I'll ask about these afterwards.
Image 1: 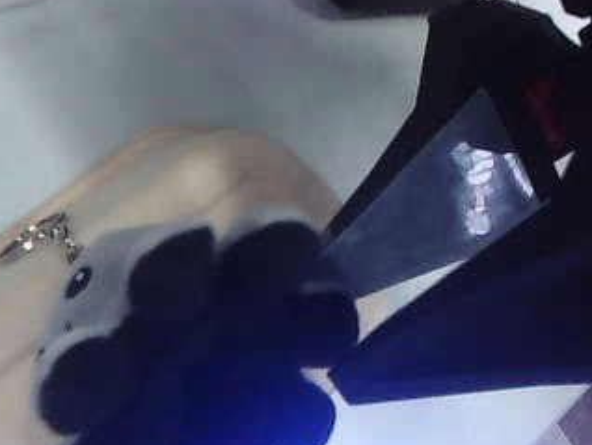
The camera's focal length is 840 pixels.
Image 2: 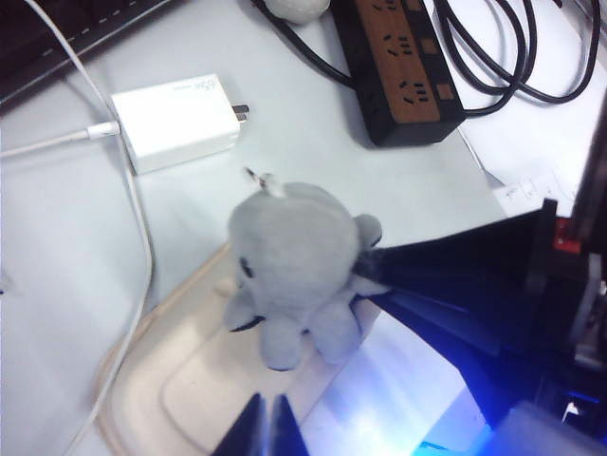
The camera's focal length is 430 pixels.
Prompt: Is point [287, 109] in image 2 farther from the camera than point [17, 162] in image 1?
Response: Yes.

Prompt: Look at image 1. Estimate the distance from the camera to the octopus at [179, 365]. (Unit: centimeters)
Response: 17.0cm.

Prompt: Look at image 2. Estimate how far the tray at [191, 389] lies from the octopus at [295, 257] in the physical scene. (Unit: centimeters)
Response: 12.2cm.

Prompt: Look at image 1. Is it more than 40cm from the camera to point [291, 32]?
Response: No.

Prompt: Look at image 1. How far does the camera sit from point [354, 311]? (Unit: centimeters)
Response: 19.5cm.

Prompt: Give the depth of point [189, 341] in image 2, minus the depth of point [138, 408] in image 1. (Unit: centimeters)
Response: 8.4cm.

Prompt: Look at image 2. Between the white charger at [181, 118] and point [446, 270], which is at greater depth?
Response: The white charger at [181, 118].

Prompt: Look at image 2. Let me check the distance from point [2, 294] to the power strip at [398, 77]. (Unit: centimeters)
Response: 29.2cm.

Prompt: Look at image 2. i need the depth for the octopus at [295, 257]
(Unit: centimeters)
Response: 17.4cm.

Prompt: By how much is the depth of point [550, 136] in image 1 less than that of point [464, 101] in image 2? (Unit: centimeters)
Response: 17.7cm.

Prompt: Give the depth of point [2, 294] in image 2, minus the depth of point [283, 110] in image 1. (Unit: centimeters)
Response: -8.7cm.

